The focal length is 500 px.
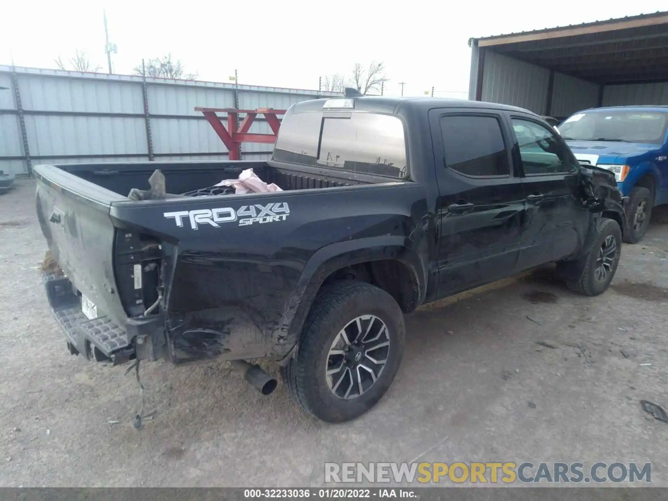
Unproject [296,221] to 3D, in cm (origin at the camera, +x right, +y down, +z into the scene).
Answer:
(-20, -15, 262)

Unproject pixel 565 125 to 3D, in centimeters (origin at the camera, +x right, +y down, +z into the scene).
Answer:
(406, -220, 871)

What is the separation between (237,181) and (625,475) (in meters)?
3.21

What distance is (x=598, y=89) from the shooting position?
2145 centimetres

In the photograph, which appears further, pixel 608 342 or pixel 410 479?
pixel 608 342

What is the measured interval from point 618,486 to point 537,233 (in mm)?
2118

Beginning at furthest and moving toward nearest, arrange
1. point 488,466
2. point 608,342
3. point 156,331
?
point 608,342 → point 488,466 → point 156,331

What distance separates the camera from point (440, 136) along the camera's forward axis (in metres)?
3.41

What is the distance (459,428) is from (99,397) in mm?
2336

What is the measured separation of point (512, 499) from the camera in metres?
2.54

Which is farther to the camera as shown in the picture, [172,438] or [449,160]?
[449,160]

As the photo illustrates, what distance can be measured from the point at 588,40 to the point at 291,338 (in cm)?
1371

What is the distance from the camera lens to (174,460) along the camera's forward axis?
2.75m

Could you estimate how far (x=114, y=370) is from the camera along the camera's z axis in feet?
11.9

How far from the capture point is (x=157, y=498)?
248 cm

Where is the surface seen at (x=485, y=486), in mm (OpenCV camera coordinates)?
(798, 1248, 2625)

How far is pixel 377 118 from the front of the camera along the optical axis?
3.52 m

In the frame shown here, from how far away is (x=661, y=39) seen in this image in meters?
13.0

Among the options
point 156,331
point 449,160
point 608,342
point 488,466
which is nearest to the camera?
point 156,331

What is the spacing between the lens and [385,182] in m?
3.40

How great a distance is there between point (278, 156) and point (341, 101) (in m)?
0.94

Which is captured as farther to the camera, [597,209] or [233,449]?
[597,209]

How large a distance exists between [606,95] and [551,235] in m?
21.1
